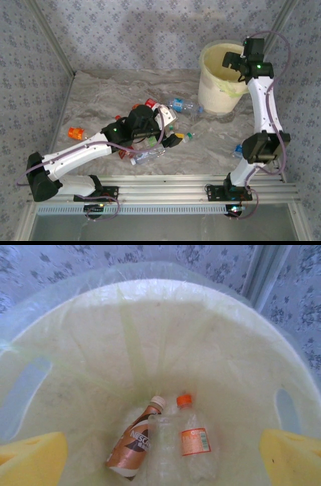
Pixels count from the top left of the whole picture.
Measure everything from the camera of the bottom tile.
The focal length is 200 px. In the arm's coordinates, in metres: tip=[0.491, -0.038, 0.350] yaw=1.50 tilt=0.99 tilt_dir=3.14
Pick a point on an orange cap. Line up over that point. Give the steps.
Orange cap: at (184, 400)
Going straight down, the gripper lands at: (180, 471)
Offset right in the picture ≈ 0.016 m
Offset up in the picture ≈ 0.128 m
Picture right, in the arm's axes = (cos(yaw), sin(yaw)) = (cos(1.50), sin(1.50)) = (0.071, 0.997)
Picture up, in the arm's axes = (-sin(yaw), cos(yaw)) = (-0.997, 0.071)
Move = offset right × picture right + offset up × picture up = 0.016 × (0.071, 0.997) + 0.128 × (-0.997, 0.071) = (-0.126, 0.025) m
Goal = tip + move = (0.491, -0.038) + (-0.126, 0.025) = (0.365, -0.013) m
Distance to move = √((-0.126)² + 0.025²) = 0.128 m
Lined up before the move (within 0.02 m)? 0.128 ≥ 0.02, so no
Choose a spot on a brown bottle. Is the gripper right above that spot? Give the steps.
Brown bottle: at (132, 445)
Going straight down, the gripper lands at: (180, 471)
Offset right in the picture ≈ -0.082 m
Offset up in the picture ≈ 0.039 m
Picture right, in the arm's axes = (cos(yaw), sin(yaw)) = (cos(1.50), sin(1.50)) = (0.071, 0.997)
Picture up, in the arm's axes = (-sin(yaw), cos(yaw)) = (-0.997, 0.071)
Move = offset right × picture right + offset up × picture up = -0.082 × (0.071, 0.997) + 0.039 × (-0.997, 0.071) = (-0.045, -0.079) m
Goal = tip + move = (0.491, -0.038) + (-0.045, -0.079) = (0.446, -0.117) m
Distance to move = √((-0.045)² + (-0.079)²) = 0.091 m
Lined up (within 0.02 m)? 0.091 ≥ 0.02, so no
